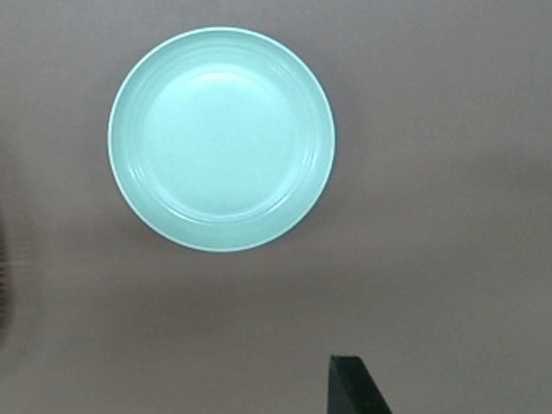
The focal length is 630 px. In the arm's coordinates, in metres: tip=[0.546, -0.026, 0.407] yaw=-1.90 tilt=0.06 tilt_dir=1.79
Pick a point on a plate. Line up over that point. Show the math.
Plate: at (220, 125)
Where the gripper would land: (197, 145)
Offset right in the picture ≈ 0.021 m
Offset up in the picture ≈ 0.018 m
Picture right, in the arm's axes = (cos(yaw), sin(yaw)) = (cos(-1.90), sin(-1.90)) = (-0.323, -0.946)
Picture up, in the arm's axes = (-sin(yaw), cos(yaw)) = (0.946, -0.323)
Move = offset right × picture right + offset up × picture up = 0.021 × (-0.323, -0.946) + 0.018 × (0.946, -0.323) = (0.010, -0.026) m
Goal = tip + move = (0.546, -0.026) + (0.010, -0.026) = (0.556, -0.052) m
Distance to move = √(0.010² + (-0.026)²) = 0.028 m
Already lined up (within 0.02 m)? 0.028 ≥ 0.02, so no
